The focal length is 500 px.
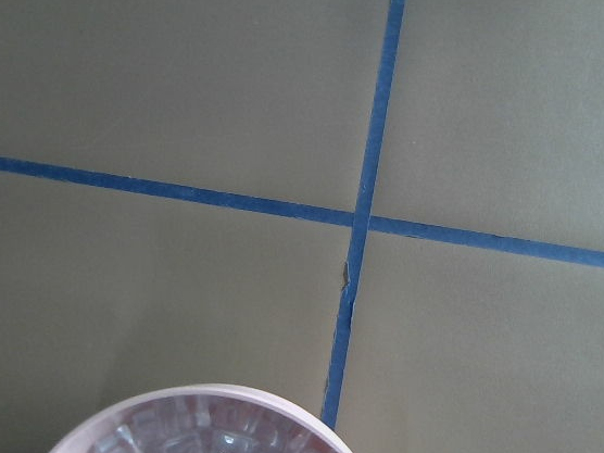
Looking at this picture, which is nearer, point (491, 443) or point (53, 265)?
point (491, 443)

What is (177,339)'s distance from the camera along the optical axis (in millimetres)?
344

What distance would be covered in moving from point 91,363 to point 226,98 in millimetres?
206

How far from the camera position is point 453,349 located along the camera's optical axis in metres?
0.329

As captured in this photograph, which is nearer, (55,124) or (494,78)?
(494,78)

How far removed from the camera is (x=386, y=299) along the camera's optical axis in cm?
33.4

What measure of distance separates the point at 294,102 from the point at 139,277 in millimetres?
162

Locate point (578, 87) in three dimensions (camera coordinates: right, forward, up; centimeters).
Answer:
(18.4, 33.1, 9.3)

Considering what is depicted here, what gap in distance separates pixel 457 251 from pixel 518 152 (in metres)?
0.077

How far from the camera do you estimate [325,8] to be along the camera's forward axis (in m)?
0.348

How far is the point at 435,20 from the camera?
1.118 feet

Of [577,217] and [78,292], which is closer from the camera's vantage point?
[577,217]

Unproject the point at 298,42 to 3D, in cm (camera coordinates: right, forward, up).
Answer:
(-0.3, 34.8, 12.8)

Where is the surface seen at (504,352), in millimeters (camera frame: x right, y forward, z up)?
(132, 327, -82)

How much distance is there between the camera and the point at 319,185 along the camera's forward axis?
0.342m

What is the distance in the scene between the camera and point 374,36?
34.4 centimetres

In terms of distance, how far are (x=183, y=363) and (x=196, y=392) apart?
106mm

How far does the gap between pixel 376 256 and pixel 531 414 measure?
5.56 inches

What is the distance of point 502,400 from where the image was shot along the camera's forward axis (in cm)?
32.6

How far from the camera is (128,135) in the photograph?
355 millimetres
